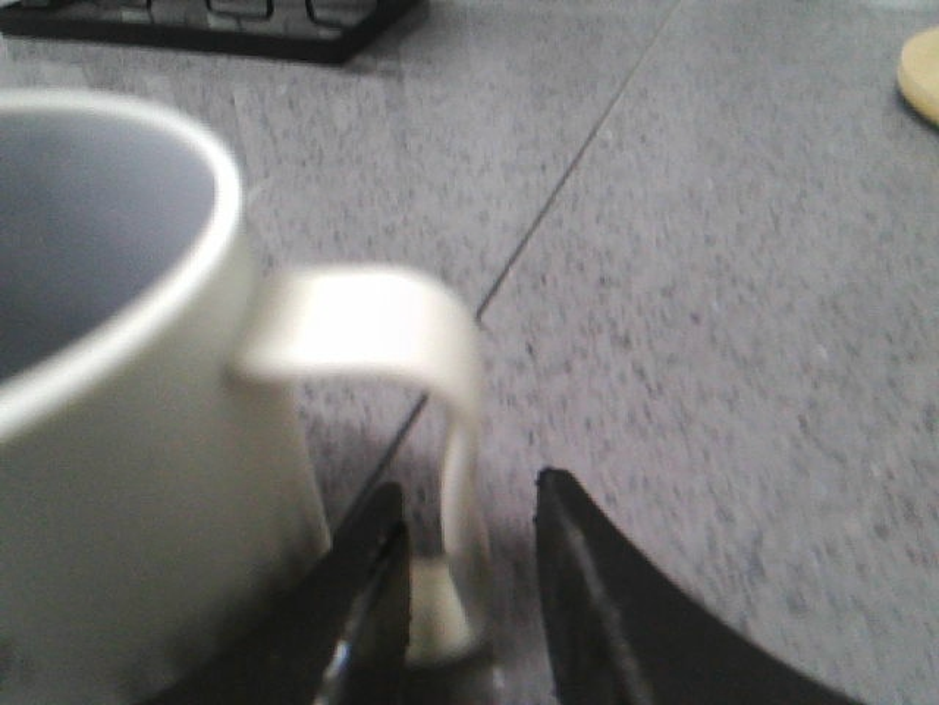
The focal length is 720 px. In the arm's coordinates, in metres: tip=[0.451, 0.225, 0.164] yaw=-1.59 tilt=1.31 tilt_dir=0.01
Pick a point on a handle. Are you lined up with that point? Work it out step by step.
Handle: at (439, 382)
Where the gripper would land if lowered straight down: (479, 532)
Error right in the picture ~ 0.001 m
Error up in the picture ~ -0.025 m (measured in the arm's xy plane; from this camera angle, the point appears above the landing spot)
Picture right, in the arm's axes = (cos(yaw), sin(yaw)) = (cos(-1.59), sin(-1.59)) = (-0.019, -1.000)
Picture up, in the arm's axes = (-sin(yaw), cos(yaw)) = (1.000, -0.019)
Move = error right * picture right + error up * picture up = 0.001 * (-0.019, -1.000) + (-0.025) * (1.000, -0.019) = (-0.025, -0.001) m
New position = tip + move = (0.451, 0.225) + (-0.025, -0.001) = (0.426, 0.224) m
Length of the move = sqrt((-0.025)**2 + (-0.001)**2) = 0.025 m
Lined up (within 0.02 m)? 0.025 >= 0.02, so no
